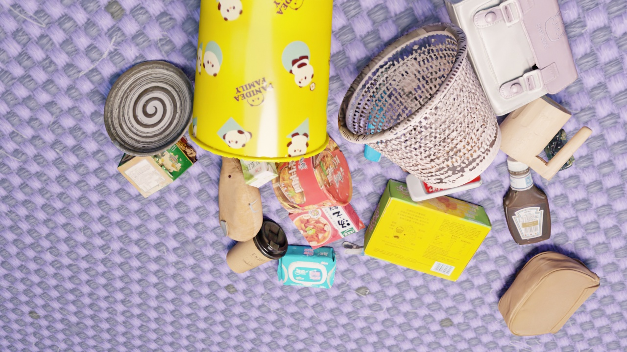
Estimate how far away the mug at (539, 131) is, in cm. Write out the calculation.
Edges: (510, 112), (567, 161)
Physical size across the view ~ 12.6 cm
Size in pixels = sqrt((567 - 510)**2 + (161 - 112)**2) = 75 px
Focal length ~ 450 px
Distance from the camera = focal length * physical size / size in pixels = 450 * 12.6 / 75 = 75.6 cm
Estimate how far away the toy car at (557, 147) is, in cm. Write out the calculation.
Edges: (557, 132), (570, 166)
Physical size across the view ~ 6.6 cm
Size in pixels = sqrt((570 - 557)**2 + (166 - 132)**2) = 36 px
Distance from the camera = focal length * physical size / size in pixels = 450 * 6.6 / 36 = 82.5 cm
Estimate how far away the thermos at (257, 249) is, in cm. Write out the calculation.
Edges: (233, 271), (281, 227)
Physical size across the view ~ 14.1 cm
Size in pixels = sqrt((281 - 233)**2 + (271 - 227)**2) = 65 px
Distance from the camera = focal length * physical size / size in pixels = 450 * 14.1 / 65 = 97.6 cm
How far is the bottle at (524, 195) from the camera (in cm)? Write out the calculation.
Edges: (511, 158), (529, 244)
Physical size across the view ~ 17.0 cm
Size in pixels = sqrt((529 - 511)**2 + (244 - 158)**2) = 88 px
Distance from the camera = focal length * physical size / size in pixels = 450 * 17.0 / 88 = 86.9 cm
